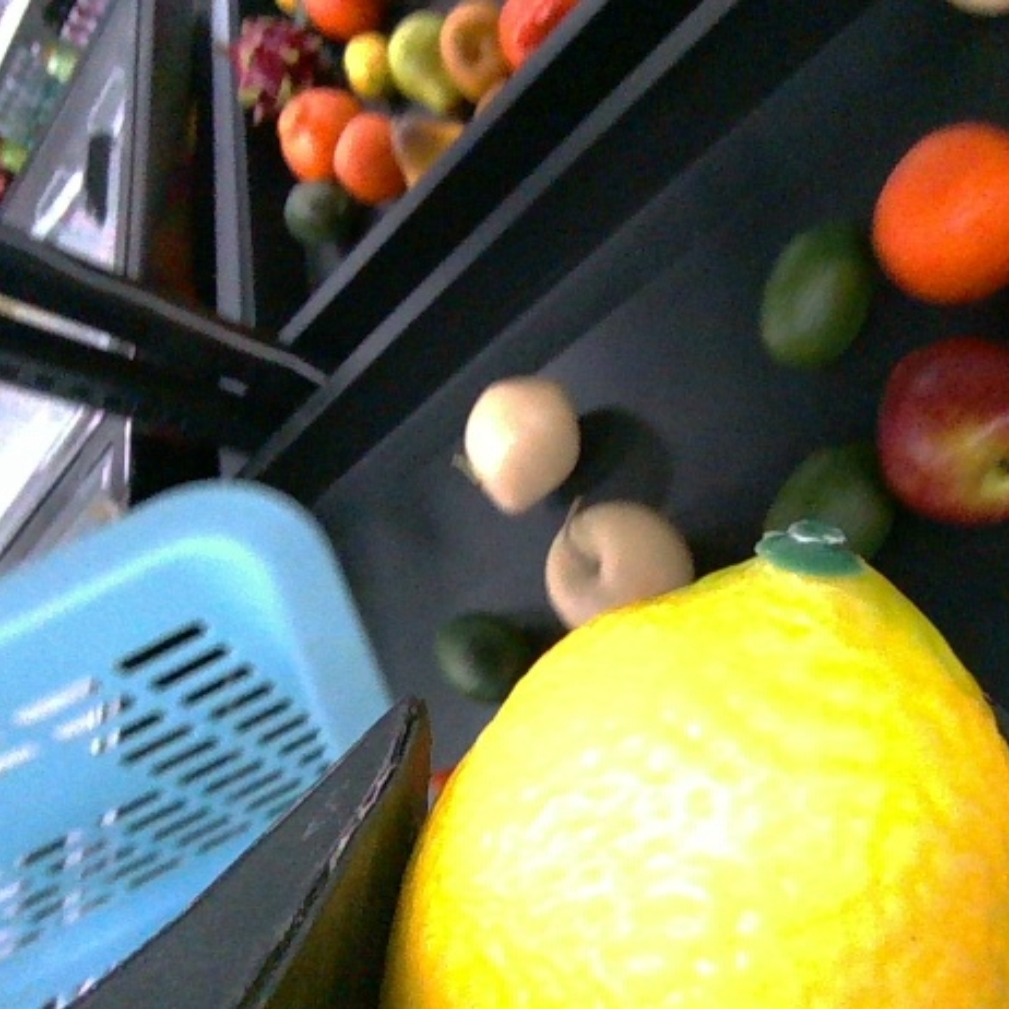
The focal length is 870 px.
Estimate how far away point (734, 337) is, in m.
0.546
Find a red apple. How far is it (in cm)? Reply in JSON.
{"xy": [972, 424], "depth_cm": 36.6}
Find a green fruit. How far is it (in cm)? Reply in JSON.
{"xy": [815, 289], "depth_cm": 45.6}
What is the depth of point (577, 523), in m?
0.499
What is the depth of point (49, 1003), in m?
0.365
